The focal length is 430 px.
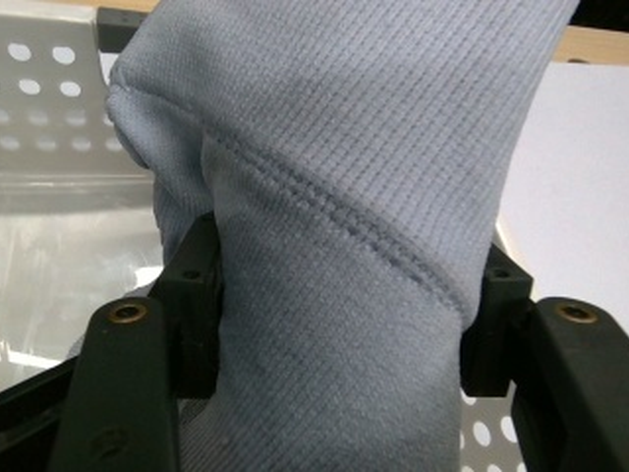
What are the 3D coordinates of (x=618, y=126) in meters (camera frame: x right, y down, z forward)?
(0.270, -0.097, 0.387)

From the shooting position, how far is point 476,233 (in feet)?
0.245

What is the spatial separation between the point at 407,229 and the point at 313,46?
0.035 meters

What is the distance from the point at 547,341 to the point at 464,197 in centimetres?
2.6

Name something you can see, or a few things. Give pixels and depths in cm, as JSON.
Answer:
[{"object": "grey-blue cloth", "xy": [344, 197], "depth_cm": 6.9}]

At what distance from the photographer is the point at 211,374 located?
81 mm

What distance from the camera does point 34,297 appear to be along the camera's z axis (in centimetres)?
17.7

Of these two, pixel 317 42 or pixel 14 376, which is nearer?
pixel 317 42

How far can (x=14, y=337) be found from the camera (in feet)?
0.550

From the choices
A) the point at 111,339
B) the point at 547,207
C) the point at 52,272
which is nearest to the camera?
the point at 111,339

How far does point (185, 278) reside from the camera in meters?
0.077

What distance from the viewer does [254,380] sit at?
0.076 meters

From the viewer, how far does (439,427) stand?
2.92 inches

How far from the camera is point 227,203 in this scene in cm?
8.3

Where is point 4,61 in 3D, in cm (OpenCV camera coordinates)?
(-11.7, -6.6, 15.6)

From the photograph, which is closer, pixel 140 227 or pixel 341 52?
pixel 341 52

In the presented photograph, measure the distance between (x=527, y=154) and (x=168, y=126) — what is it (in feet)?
1.005
